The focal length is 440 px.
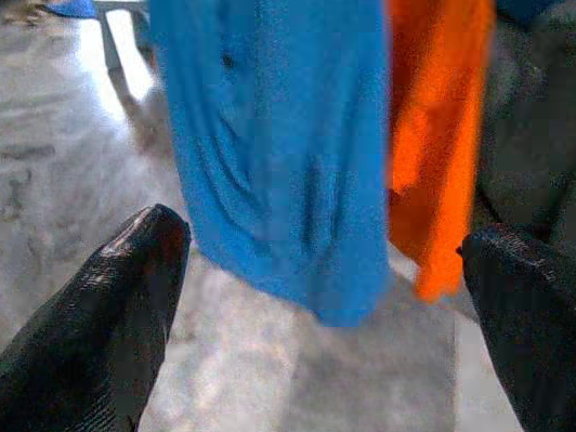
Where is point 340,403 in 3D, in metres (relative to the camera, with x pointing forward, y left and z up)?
(0.814, -0.099, -0.350)

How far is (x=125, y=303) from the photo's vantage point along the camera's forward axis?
2.68 inches

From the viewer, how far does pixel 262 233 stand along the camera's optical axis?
76.1cm

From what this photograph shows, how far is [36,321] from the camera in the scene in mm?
64

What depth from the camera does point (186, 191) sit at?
0.812m

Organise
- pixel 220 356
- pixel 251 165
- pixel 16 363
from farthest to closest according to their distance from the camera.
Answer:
pixel 220 356 → pixel 251 165 → pixel 16 363

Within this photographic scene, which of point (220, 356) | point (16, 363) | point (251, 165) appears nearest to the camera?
point (16, 363)

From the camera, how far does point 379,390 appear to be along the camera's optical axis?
830 mm

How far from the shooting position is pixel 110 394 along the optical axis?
65 millimetres

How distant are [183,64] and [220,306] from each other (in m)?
0.532

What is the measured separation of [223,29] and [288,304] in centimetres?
59.9

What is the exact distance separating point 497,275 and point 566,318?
0.020 m

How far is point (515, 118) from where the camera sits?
0.957 m

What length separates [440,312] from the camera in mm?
949

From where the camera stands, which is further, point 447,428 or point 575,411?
point 447,428

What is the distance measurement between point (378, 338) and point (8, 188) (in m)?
1.102

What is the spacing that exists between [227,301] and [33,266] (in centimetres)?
48.7

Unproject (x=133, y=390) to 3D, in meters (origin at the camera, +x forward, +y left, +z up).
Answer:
(0.072, 0.026, -0.029)

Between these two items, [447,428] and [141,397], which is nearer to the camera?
[141,397]

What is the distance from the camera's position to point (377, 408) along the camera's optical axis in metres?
0.806

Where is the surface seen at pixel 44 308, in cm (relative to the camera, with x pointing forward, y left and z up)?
(6.6, 3.7, -1.4)

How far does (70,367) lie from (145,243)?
0.028 meters
